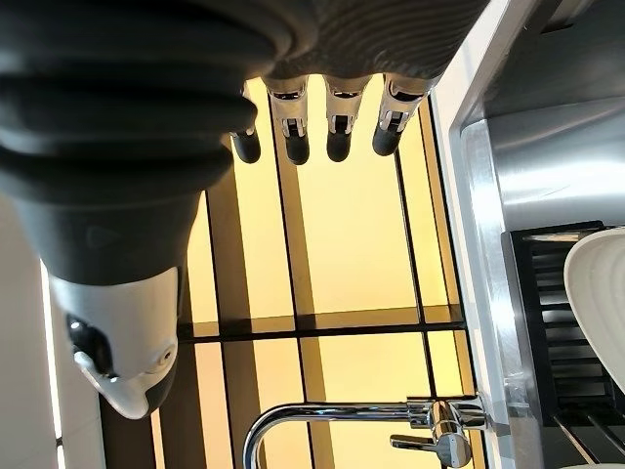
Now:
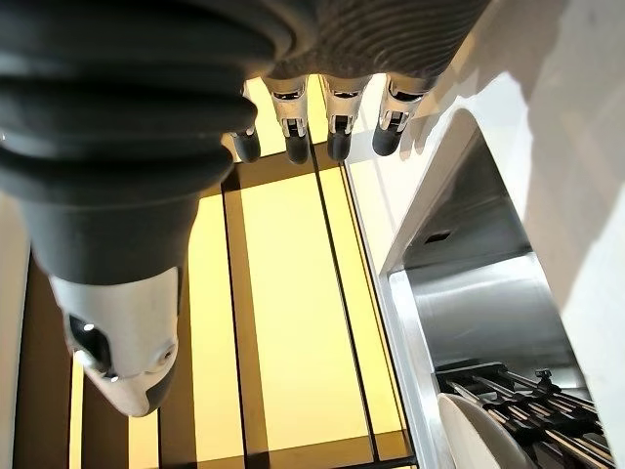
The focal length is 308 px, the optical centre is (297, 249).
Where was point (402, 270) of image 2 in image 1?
[482, 119]
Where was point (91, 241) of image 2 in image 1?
on the gripper
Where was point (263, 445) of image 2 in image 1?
[310, 308]
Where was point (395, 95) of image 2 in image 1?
on the gripper
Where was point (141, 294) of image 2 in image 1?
on the gripper
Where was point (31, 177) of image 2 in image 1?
on the gripper
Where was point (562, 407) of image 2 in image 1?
out of view
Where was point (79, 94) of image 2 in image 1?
on the gripper
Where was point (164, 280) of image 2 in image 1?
on the gripper
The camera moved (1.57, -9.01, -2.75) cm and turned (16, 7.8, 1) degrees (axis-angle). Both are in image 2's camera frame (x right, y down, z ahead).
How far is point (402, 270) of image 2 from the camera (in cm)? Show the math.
In image 1: (482, 119)
Lens distortion: small
Corrected for the turn = (482, 119) rotated by (-16, -7.8, -1) degrees = (417, 215)
Parallax in y = 215 - 270 = -55 px
Pixels from centre = 215 - 249 = -34 px
Depth = (focal length * move down - pixels from centre * move ahead) / parallax = (308 * (-9.01) - (-34) * (-2.75)) / (-55) = (-2775.08 - 93.5) / (-55) = -2868.58 / (-55) = 52.2 cm
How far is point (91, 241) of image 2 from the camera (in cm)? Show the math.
In image 1: it moves with the camera, so can't triangulate
Depth by eye ≈ 5.3 cm
